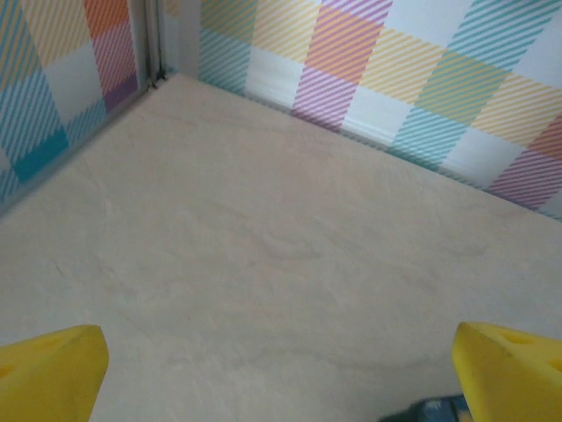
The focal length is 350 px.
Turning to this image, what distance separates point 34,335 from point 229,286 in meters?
0.177

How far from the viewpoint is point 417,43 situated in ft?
1.487

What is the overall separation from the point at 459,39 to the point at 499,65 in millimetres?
63

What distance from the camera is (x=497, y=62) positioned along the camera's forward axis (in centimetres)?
43.9

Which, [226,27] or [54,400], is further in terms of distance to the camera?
[226,27]

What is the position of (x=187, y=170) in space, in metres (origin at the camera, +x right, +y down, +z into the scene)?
(-0.116, -0.054, 0.451)

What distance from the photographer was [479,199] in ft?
1.746

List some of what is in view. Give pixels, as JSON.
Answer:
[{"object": "tin", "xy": [432, 411]}]

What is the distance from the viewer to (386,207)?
0.481 metres

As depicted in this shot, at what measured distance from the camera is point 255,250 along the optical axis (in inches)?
15.62

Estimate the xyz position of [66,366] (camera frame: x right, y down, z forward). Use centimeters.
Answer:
(-4.8, 3.5, 7.7)

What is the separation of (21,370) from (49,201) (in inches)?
14.93

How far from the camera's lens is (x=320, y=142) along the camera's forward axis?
0.540 metres

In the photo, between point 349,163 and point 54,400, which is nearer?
point 54,400

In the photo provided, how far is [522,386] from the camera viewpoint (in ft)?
0.228

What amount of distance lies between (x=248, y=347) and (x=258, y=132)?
321 mm

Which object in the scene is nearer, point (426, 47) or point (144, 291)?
point (144, 291)

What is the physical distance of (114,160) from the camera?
17.25 inches
